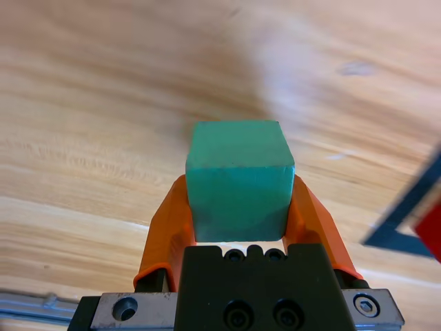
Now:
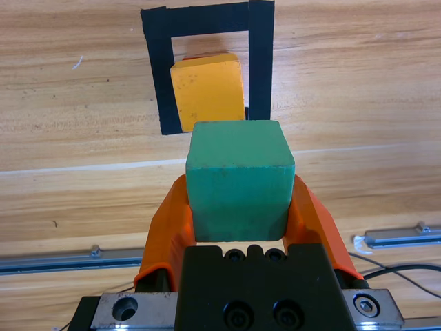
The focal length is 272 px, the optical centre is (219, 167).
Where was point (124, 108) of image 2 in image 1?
[346, 211]
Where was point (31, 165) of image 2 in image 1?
hidden
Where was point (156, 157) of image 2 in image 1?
hidden
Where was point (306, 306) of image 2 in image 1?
on the gripper
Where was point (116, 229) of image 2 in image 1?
hidden
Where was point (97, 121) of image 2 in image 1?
hidden
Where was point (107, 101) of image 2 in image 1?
[336, 199]
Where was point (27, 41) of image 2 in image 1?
[304, 113]
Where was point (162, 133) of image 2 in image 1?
[362, 243]
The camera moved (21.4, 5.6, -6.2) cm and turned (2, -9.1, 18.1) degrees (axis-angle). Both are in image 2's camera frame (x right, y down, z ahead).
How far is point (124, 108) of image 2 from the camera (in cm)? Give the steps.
Same point in image 1: (346, 211)
Lens distortion: small
Corrected for the turn = (346, 211) rotated by (-2, 9.1, -18.1) degrees = (413, 172)
Parallax in x = 413 − 124 = 289 px
Pixels from centre = 413 − 219 = 194 px
Depth = (focal length × move right − pixels from centre × move ahead) ÷ parallax = (272 × 21.4 − 194 × (-6.2)) ÷ 289 = (5820.8 − (-1202.8)) ÷ 289 = 7023.6 ÷ 289 = 24.3 cm
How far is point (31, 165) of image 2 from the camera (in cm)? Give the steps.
Same point in image 1: hidden, so can't triangulate
Depth by eye ≈ 26.5 cm
